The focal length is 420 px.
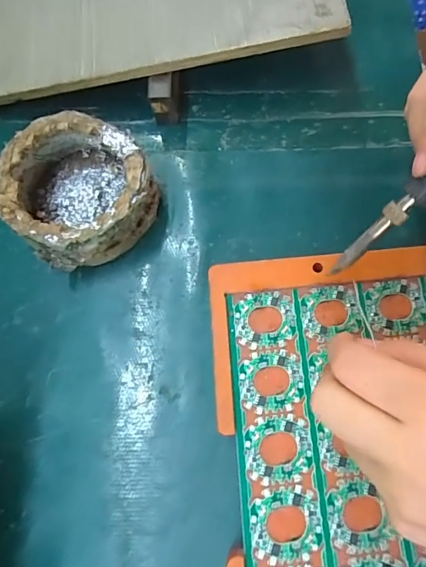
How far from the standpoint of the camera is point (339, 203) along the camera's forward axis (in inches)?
10.72

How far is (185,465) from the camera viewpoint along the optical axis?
0.24 metres

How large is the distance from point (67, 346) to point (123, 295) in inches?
1.65

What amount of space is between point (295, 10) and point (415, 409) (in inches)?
9.53

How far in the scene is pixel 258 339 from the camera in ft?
0.80

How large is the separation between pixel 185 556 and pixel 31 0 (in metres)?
0.37

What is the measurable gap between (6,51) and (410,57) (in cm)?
29.0

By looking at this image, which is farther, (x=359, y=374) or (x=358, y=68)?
(x=358, y=68)

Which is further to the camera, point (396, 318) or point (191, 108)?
point (191, 108)

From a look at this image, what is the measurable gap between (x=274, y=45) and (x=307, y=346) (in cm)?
18.9

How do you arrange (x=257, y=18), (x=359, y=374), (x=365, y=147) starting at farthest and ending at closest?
(x=365, y=147), (x=257, y=18), (x=359, y=374)

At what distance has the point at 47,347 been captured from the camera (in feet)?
0.87

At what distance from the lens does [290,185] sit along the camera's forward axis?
27.8 centimetres

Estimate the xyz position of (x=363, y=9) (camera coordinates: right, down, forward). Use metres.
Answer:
(0.120, -0.218, 0.296)

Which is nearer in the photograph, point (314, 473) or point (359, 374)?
point (359, 374)

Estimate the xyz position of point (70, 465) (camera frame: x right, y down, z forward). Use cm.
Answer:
(-7.4, 9.6, 25.2)

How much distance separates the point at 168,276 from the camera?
270 mm

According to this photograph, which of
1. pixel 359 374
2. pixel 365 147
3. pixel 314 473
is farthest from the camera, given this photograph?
pixel 365 147

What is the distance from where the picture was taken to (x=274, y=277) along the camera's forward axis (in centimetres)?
24.8

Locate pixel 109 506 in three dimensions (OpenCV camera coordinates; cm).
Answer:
(-5.1, 11.5, 24.4)

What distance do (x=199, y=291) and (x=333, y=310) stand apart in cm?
8.3

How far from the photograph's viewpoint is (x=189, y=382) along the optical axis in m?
0.26

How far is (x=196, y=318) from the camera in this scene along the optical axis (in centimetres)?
26.3
